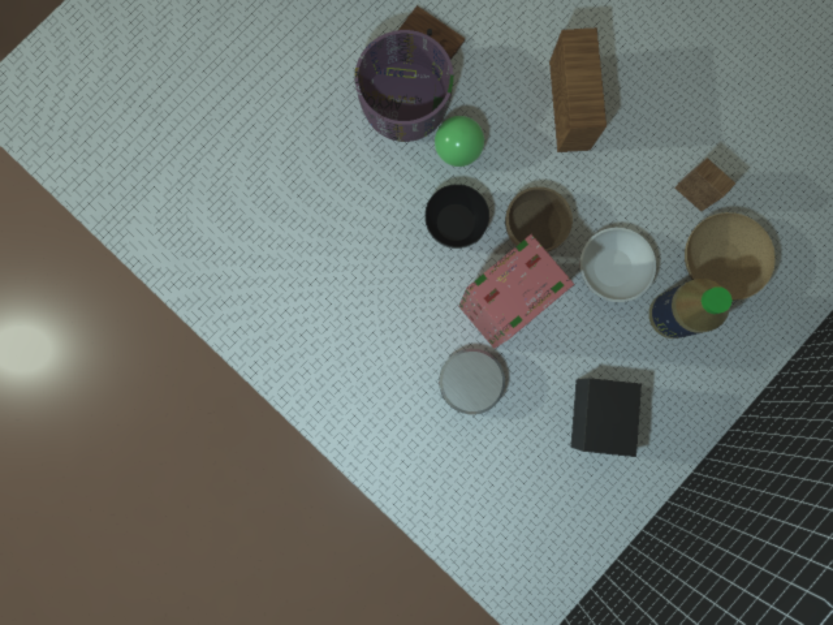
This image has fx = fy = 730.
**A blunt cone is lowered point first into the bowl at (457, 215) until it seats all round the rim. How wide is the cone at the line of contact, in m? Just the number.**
0.08

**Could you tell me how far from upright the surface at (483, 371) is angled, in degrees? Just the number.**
90

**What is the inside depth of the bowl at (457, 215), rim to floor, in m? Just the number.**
0.04

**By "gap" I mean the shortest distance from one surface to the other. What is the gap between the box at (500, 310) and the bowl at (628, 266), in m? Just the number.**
0.05

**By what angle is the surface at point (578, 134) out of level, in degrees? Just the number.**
89

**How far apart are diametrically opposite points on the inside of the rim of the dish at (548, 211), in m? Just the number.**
0.08

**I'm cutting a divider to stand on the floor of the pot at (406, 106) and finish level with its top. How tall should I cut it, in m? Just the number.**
0.07

